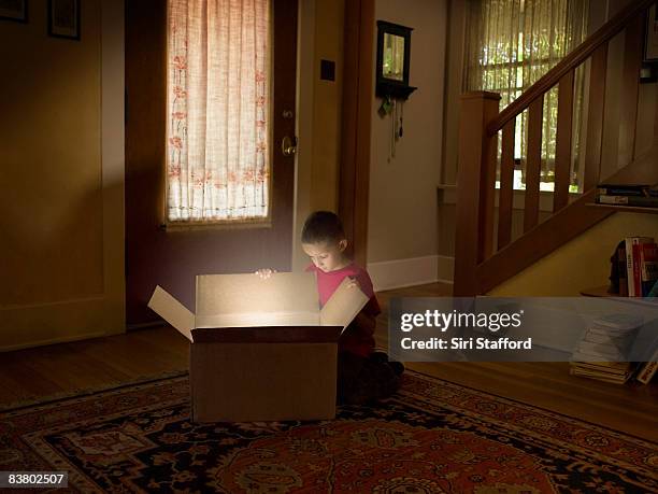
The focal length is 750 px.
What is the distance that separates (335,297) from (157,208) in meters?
1.57

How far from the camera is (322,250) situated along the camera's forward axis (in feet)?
8.55

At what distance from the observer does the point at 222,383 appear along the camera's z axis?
2203 mm

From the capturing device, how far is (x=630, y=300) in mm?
2988

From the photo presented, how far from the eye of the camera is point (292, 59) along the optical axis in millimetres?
4137

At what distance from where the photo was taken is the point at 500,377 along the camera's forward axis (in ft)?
9.98

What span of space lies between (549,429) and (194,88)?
2328 millimetres

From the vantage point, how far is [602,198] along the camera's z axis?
10.4 ft

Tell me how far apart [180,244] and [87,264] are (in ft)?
1.58

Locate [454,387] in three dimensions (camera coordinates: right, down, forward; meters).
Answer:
(0.47, 0.53, 2.84)

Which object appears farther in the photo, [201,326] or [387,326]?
[387,326]

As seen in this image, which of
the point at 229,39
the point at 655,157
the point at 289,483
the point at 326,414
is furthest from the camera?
the point at 229,39

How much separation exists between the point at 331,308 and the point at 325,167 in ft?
6.90

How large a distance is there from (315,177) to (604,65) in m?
1.71

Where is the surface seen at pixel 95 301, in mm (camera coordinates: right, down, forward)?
(-1084, 254, 3496)

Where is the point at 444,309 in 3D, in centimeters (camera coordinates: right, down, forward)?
(65, 35, 424)

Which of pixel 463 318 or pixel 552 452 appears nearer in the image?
pixel 552 452

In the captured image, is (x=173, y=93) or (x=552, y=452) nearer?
(x=552, y=452)

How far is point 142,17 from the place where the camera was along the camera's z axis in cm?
351

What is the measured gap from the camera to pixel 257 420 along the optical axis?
2254mm

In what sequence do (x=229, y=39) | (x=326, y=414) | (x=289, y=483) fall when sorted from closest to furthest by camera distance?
(x=289, y=483)
(x=326, y=414)
(x=229, y=39)

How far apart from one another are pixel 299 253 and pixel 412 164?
1376mm

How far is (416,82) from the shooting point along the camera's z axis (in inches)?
205
